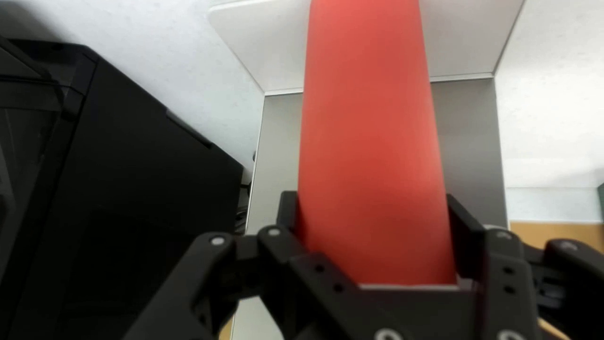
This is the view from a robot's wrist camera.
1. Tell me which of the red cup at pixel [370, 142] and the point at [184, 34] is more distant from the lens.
the point at [184, 34]
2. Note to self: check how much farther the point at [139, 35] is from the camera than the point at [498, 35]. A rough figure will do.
around 6 cm
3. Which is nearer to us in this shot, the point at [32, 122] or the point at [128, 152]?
the point at [32, 122]
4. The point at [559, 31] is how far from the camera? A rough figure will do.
around 23 cm
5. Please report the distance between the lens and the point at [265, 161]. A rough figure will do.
around 28 cm
